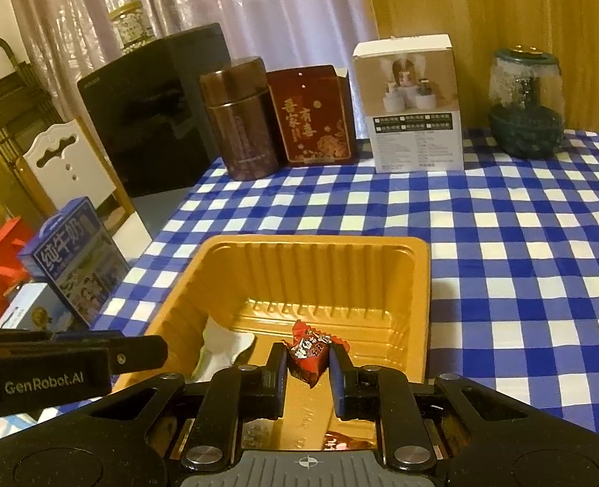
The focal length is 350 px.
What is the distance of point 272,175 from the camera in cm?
59.5

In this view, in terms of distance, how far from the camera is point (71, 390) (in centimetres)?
10.4

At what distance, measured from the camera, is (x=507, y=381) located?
0.741 ft

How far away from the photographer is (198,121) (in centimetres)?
76.8

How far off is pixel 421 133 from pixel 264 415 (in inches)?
18.12

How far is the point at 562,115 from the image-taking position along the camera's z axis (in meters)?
0.404

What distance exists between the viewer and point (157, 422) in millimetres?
65

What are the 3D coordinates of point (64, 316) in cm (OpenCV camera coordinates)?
(-56.9, 16.4, 70.5)

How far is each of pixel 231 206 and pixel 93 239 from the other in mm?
517

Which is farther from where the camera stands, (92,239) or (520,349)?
(92,239)

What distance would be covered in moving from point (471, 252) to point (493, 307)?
0.258ft

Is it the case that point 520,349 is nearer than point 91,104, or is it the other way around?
point 520,349

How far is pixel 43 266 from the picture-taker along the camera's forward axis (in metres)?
0.665

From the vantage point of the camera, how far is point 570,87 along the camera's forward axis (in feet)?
1.490

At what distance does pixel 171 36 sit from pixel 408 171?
0.589 meters

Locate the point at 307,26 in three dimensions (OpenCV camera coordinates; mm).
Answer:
(29, -882, 1243)

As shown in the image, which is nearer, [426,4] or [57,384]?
[57,384]

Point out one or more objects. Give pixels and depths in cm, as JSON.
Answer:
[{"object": "red packet", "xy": [337, 440], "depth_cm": 22.9}, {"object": "red wrapped candy", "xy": [308, 354], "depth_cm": 13.5}, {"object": "orange plastic tray", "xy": [422, 290], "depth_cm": 24.7}]
